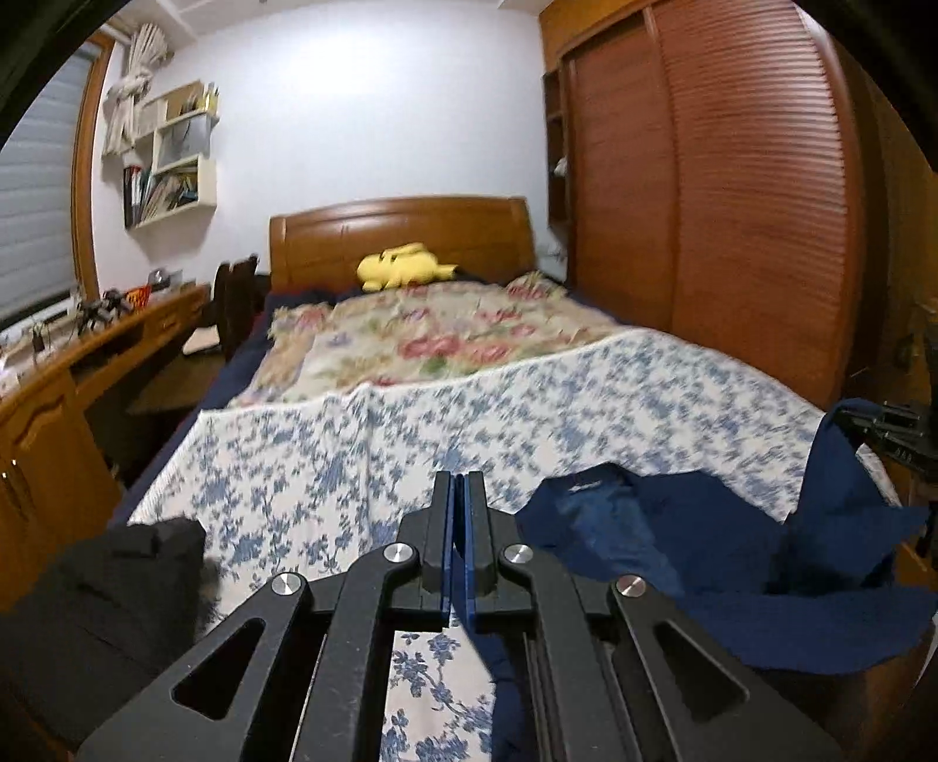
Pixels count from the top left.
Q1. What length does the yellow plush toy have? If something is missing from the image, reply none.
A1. Around 37.9 centimeters long.

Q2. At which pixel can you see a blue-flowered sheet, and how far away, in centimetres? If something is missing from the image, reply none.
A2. (411,434), 60.9 centimeters

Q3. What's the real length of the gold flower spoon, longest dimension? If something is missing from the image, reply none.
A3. none

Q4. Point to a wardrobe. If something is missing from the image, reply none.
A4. (733,194)

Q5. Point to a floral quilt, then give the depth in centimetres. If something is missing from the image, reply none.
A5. (434,340), 107.8 centimeters

